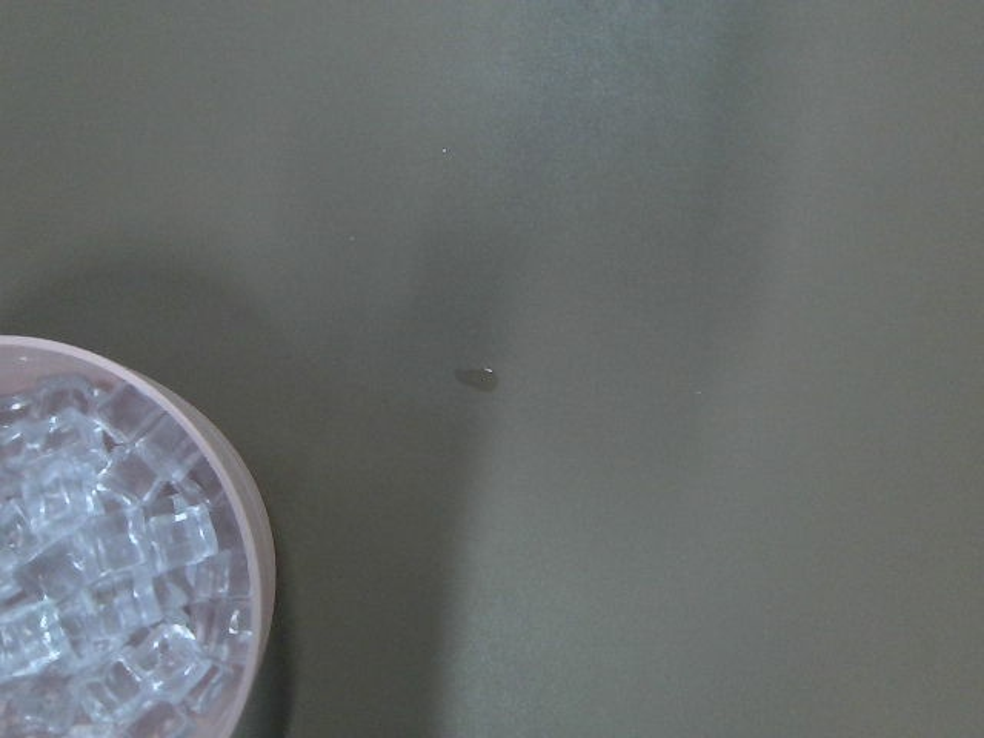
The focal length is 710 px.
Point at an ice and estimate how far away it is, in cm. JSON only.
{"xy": [125, 411], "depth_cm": 30.1}
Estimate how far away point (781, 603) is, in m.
0.350
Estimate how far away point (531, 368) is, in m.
0.357
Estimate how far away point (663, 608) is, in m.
0.351
